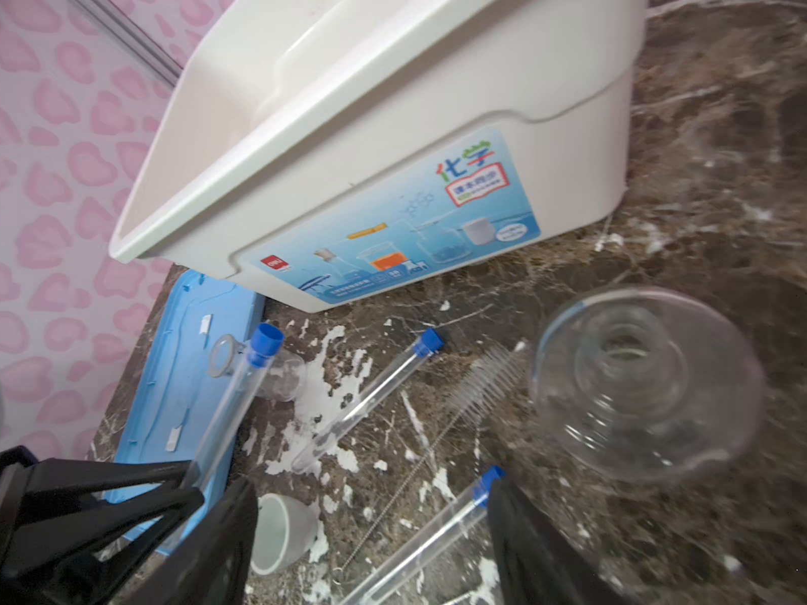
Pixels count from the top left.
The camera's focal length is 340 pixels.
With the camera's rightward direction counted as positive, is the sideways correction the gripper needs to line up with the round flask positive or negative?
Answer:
Positive
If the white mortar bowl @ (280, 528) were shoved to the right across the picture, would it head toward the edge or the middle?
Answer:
The middle
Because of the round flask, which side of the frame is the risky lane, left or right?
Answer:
Right
